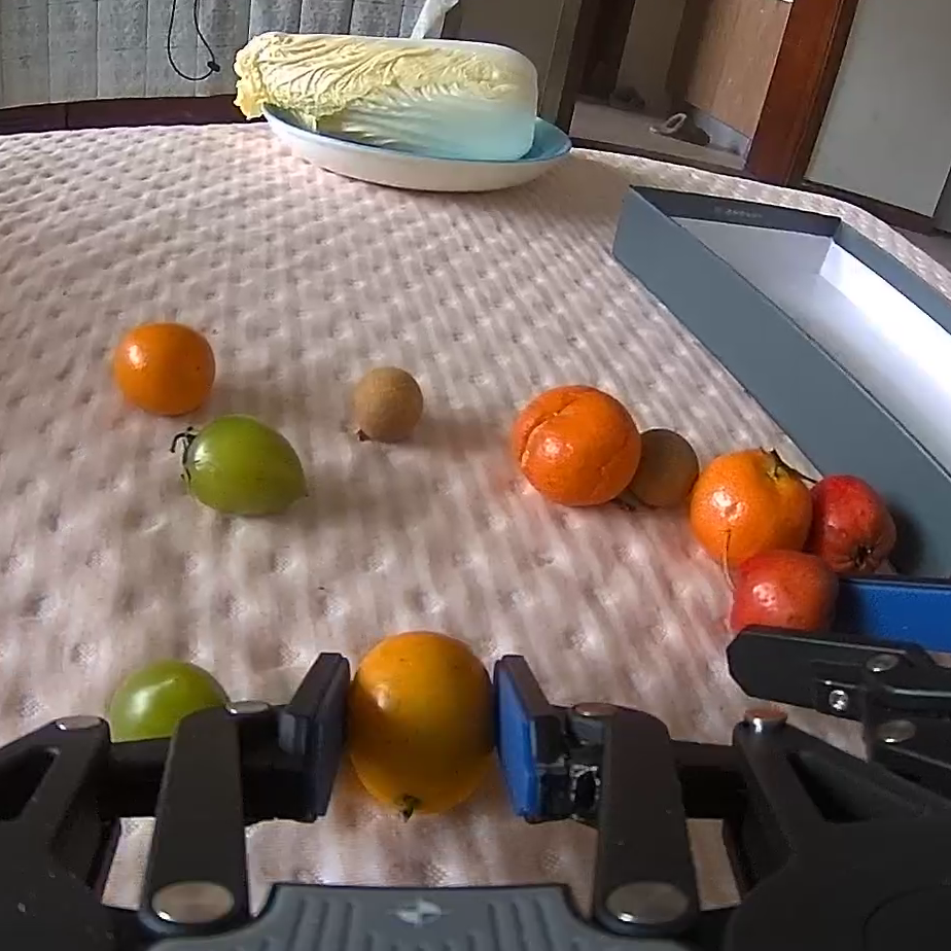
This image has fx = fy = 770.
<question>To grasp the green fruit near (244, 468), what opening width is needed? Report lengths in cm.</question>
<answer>3.1</answer>
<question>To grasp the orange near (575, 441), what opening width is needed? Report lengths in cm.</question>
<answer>3.9</answer>
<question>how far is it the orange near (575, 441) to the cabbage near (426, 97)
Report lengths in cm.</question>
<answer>30.6</answer>
